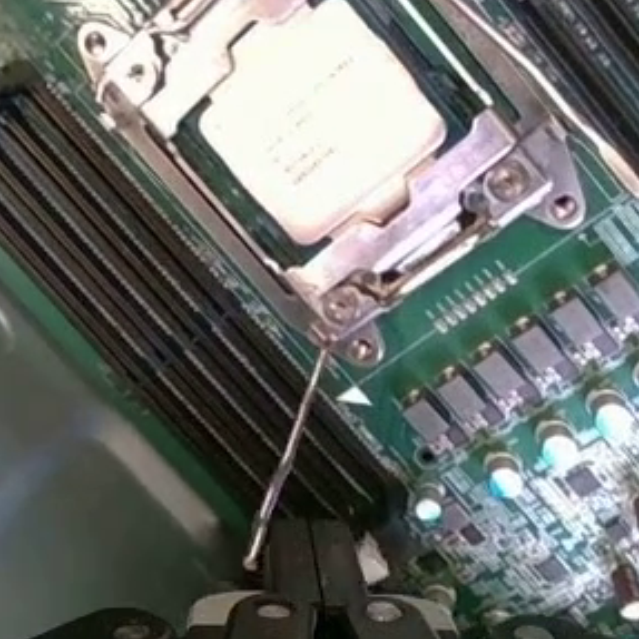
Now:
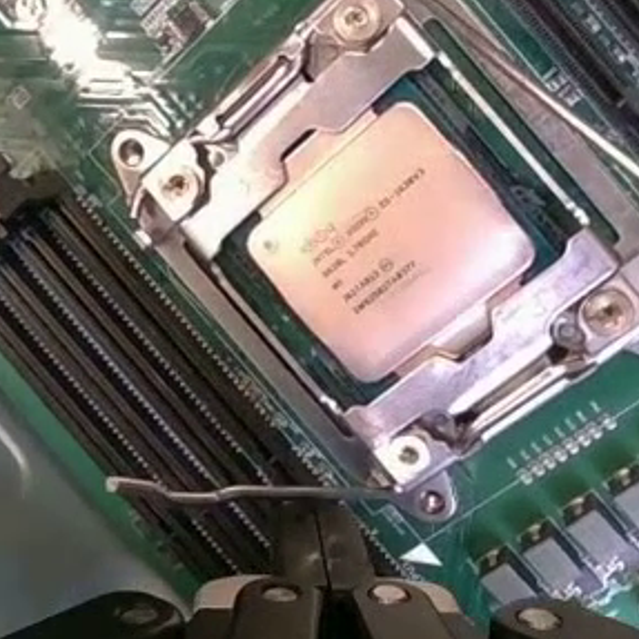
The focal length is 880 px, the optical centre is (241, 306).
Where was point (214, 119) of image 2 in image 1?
[169, 12]
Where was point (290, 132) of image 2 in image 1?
[236, 23]
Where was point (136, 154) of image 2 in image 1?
[100, 45]
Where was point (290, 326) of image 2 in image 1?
[239, 198]
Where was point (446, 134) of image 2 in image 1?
[372, 25]
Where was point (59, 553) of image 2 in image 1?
[40, 400]
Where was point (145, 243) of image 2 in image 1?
[110, 126]
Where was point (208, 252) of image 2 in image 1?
[165, 133]
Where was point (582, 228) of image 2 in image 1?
[486, 108]
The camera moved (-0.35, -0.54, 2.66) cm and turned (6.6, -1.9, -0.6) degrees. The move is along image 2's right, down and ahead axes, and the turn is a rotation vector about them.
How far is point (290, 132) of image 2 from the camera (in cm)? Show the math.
Same point in image 1: (236, 23)
Lens distortion: small
Corrected for the turn = (236, 23) rotated by (-6.6, 1.9, 0.6) degrees = (267, 131)
Shift in x = 267 - 290 = -23 px
Pixels from centre = 267 - 241 = 26 px
Depth = (focal length · move right - pixels from centre · move ahead) / shift = (880 · (-0.35) - 26 · 2.66) / (-23) = (-308 - 69.16) / (-23) = -377.16 / (-23) = 16.4 cm
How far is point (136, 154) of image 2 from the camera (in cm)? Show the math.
Same point in image 1: (100, 45)
Lens distortion: small
Corrected for the turn = (100, 45) rotated by (-6.6, 1.9, 0.6) degrees = (135, 152)
Shift in y = 152 - 154 = -2 px, too small to triangulate
Depth by eye ≈ 18.3 cm
